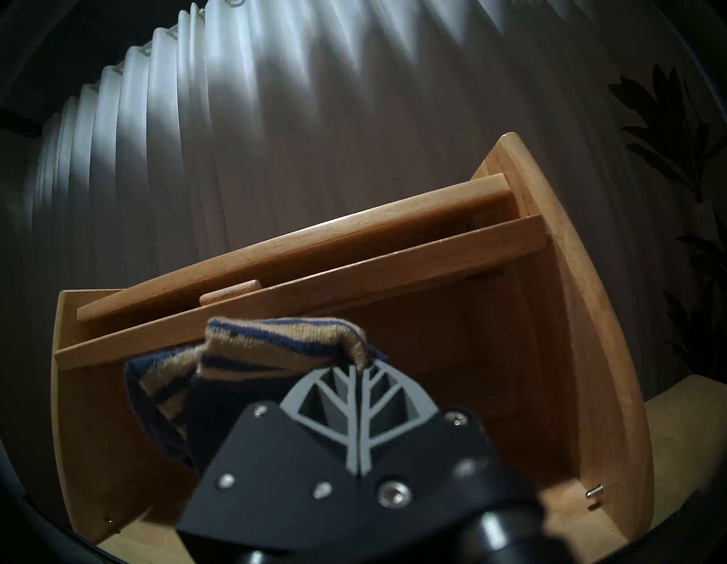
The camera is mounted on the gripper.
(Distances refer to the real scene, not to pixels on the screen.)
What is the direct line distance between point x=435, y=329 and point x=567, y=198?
around 82.6 centimeters
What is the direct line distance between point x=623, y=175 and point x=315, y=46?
around 135.2 centimeters
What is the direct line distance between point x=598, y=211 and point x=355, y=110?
around 97.8 centimeters
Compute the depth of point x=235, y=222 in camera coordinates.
around 106.7 centimeters
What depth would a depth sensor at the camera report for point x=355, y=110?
around 103.4 centimeters
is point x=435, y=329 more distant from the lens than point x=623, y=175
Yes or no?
no
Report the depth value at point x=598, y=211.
around 85.8 centimeters
